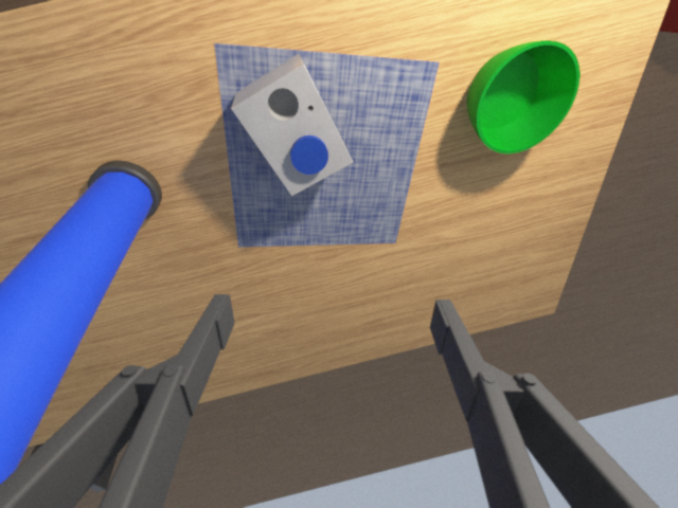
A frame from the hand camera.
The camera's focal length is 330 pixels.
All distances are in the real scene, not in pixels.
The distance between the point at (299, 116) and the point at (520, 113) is 0.36 metres.
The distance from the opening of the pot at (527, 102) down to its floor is 0.06 metres.
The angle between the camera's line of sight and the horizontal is 51 degrees.
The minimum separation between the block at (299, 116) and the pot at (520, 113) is 0.18 metres.
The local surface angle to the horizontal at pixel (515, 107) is 0 degrees.
